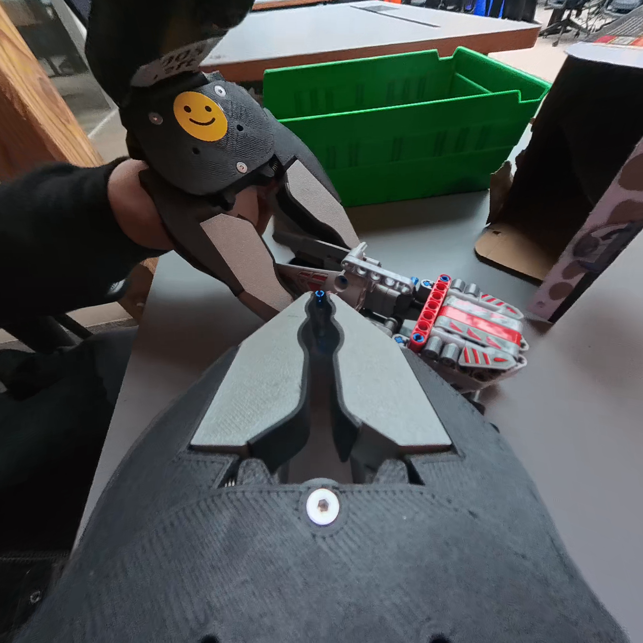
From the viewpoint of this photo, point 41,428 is 21 cm away.
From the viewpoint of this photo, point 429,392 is 8 cm away.
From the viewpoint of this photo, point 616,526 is 14 cm away.
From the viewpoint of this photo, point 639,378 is 19 cm away.
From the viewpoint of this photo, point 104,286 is 26 cm away.
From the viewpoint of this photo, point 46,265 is 22 cm away.
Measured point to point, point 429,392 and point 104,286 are 30 cm apart.
